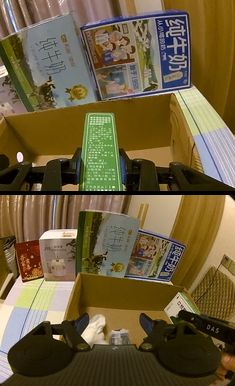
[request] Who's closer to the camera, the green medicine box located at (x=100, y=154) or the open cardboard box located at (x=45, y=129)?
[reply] The green medicine box.
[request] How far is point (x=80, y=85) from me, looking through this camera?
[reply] 43.7 centimeters.
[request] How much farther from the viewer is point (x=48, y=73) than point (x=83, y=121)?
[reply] 10.2 centimeters.
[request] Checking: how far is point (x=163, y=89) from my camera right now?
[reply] 49.9 centimeters.
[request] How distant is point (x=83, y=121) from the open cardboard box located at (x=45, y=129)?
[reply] 8.5 centimeters.
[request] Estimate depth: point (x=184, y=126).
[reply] 20.3 centimeters.
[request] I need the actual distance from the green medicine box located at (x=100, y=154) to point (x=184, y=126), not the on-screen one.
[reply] 13.1 centimeters.
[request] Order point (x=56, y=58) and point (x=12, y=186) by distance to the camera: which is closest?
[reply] Point (x=12, y=186).
